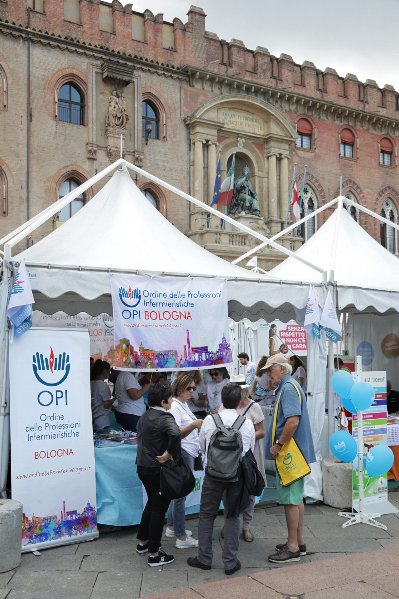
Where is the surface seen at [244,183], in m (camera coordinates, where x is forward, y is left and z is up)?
(22.78, -1.91, 4.87)

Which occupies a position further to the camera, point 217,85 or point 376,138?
point 376,138

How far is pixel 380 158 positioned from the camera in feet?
90.3

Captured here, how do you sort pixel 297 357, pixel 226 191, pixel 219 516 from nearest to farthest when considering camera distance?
pixel 219 516 < pixel 297 357 < pixel 226 191

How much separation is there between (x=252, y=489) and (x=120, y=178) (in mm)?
4997

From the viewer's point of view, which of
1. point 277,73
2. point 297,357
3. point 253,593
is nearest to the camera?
point 253,593

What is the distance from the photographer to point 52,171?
62.7ft

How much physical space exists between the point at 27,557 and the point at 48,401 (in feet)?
4.80

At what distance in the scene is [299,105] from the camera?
2481 cm

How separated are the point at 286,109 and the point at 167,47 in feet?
20.1

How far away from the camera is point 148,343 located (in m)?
6.29

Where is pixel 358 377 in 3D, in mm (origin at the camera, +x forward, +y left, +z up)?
(6477, -1894, -937)

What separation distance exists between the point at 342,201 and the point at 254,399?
12.4 feet

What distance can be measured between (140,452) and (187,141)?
1886 cm

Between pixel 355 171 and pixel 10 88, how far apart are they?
1619 cm

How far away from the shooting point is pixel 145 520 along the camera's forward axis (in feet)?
16.9

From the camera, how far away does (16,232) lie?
699cm

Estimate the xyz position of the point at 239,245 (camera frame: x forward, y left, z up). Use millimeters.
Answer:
(21453, -1598, 2129)

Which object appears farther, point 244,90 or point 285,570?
point 244,90

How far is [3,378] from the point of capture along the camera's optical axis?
5.45 metres

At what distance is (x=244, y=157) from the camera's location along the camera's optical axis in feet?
77.8

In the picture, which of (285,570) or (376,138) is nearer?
(285,570)

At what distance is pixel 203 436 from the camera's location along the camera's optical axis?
4902 millimetres
